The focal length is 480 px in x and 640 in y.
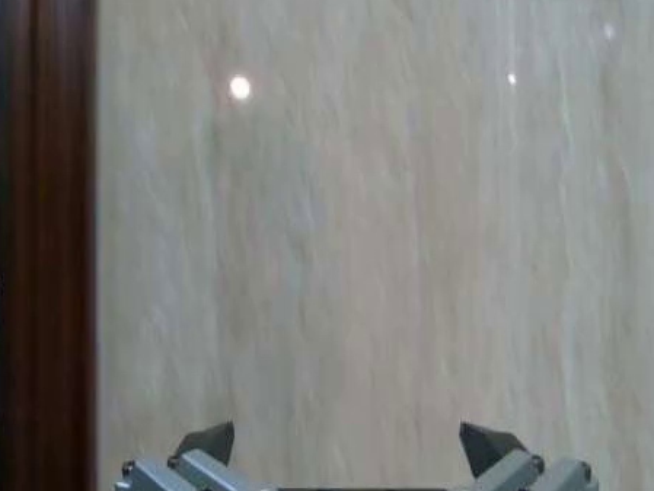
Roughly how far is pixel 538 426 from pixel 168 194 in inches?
14.31

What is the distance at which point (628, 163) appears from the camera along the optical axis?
44.4cm

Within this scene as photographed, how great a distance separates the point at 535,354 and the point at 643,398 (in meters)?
0.106

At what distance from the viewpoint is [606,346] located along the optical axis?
429 mm

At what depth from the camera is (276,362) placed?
40.6cm

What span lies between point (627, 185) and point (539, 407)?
0.175 m

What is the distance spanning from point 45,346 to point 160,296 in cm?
10.7

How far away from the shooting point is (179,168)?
0.418 meters

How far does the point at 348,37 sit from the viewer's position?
43.5 centimetres

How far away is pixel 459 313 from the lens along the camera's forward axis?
42.3 cm

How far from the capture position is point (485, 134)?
0.437 m

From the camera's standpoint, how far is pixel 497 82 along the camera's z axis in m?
0.442

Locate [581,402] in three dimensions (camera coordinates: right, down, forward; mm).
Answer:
(231, 107, 423)

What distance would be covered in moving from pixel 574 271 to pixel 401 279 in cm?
16.1

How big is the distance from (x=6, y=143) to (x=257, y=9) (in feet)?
0.790

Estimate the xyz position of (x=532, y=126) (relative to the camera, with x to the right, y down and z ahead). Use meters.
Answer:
(0.189, -0.083, 0.441)

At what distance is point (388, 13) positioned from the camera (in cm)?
43.9

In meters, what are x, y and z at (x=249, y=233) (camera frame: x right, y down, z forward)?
(-0.068, -0.008, 0.415)
